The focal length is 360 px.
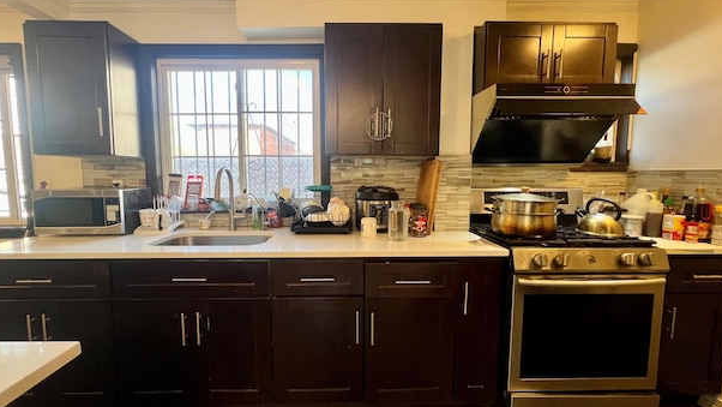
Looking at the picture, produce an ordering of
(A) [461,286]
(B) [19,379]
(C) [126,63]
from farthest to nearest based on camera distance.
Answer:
(C) [126,63] → (A) [461,286] → (B) [19,379]

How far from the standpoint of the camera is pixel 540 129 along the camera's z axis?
2.22 meters

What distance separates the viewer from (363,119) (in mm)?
2145

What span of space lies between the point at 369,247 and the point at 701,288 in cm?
175

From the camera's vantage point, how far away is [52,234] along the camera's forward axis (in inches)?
81.3

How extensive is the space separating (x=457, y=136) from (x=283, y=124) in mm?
1204

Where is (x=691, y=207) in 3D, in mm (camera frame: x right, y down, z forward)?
(1876, 20, 2087)

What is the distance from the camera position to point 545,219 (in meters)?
1.90

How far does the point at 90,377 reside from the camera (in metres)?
1.77

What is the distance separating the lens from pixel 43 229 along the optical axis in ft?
6.73

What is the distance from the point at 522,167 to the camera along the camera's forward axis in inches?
100

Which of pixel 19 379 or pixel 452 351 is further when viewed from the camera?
pixel 452 351

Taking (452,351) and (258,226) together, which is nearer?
(452,351)

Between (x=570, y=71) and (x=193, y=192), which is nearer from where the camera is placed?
(x=570, y=71)

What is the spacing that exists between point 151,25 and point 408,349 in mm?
2593

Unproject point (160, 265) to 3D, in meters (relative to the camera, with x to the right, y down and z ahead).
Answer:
(-0.99, 0.31, 1.75)

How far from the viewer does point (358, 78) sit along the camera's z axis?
211 centimetres

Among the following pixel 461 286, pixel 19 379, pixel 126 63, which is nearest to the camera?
pixel 19 379

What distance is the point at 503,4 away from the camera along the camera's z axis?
86.8 inches

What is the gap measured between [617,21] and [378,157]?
73.8 inches

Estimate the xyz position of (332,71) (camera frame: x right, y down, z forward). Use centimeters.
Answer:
(-17, -77, 210)

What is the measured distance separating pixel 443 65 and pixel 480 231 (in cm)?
106

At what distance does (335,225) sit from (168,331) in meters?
1.05
